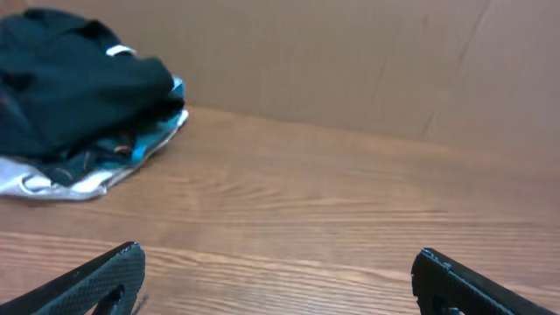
From the wrist camera view, how far is the black cloth located at (80, 95) from the fingertips in mm? -> ~310 mm
